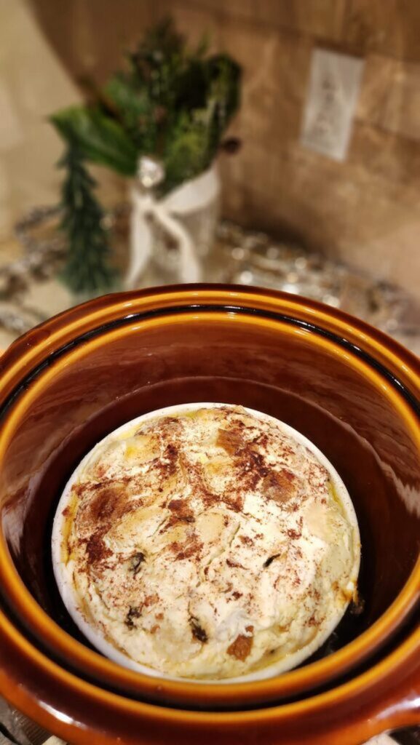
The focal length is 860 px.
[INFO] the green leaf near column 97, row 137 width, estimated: 0.05 meters
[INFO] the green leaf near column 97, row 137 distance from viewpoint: 0.83 meters
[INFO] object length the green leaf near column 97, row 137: 0.09 meters
